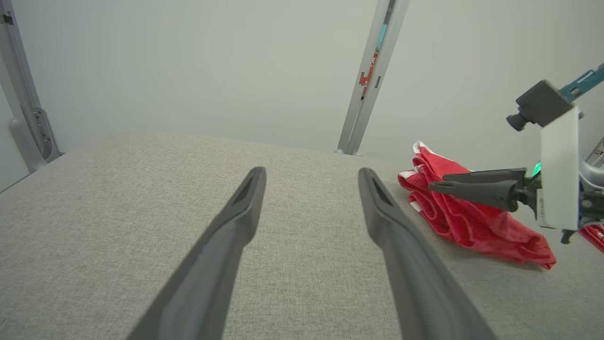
The depth of pixel (125, 132) is 435 mm.
As far as I can tell, the garment @ (472, 222) is 266 mm from the camera.
Seen from the camera, pixel (436, 175) lies at a depth of 304 mm.
From the viewpoint of this photo, pixel (65, 326) is 155 mm away.
Measured point to point, the garment @ (472, 222) and pixel (65, 326) are 395 mm apart.
From the viewpoint of this photo, pixel (440, 47) is 657 mm away.
The depth of pixel (244, 298) is 195 mm.
Seen from the camera, pixel (193, 157) lies at a depth of 370 mm.
